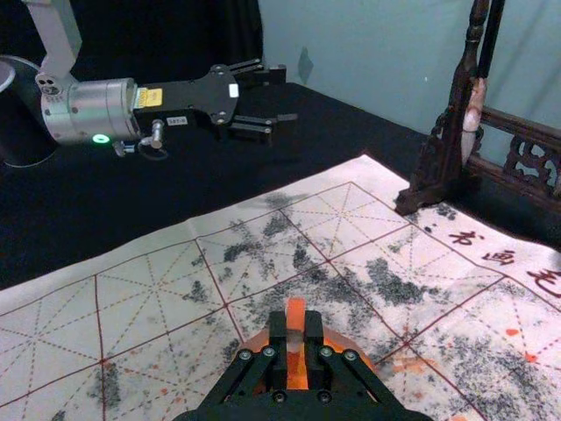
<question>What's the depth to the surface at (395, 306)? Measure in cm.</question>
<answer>around 26.3 centimetres</answer>
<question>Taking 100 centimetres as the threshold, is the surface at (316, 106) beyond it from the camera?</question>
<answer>no</answer>
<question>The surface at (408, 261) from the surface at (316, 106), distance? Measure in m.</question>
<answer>around 0.423 metres</answer>
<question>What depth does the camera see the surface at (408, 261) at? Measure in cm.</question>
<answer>around 29.9 centimetres</answer>
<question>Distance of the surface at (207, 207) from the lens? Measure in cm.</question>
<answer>around 40.6 centimetres</answer>
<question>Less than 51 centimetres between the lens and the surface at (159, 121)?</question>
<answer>yes</answer>
